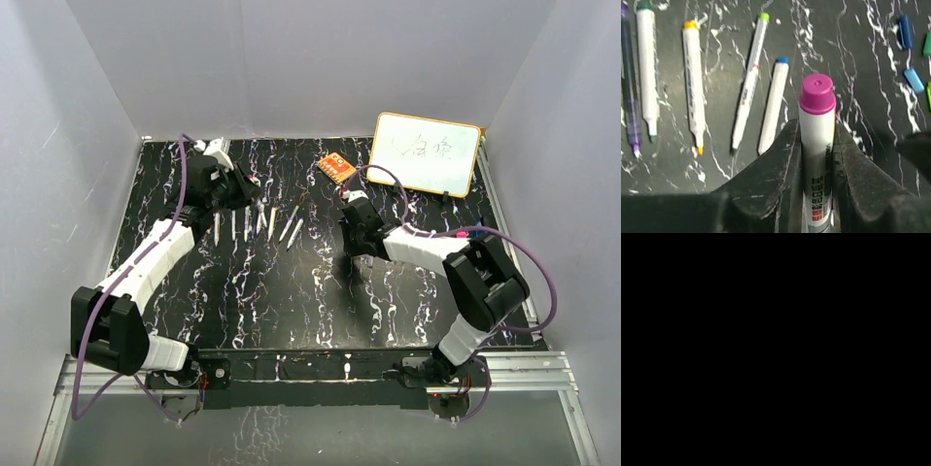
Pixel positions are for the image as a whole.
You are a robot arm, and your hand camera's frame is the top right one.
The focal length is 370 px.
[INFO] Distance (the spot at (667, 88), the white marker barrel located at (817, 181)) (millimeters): 224
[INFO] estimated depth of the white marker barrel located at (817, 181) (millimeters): 122
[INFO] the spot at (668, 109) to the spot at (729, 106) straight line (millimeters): 52
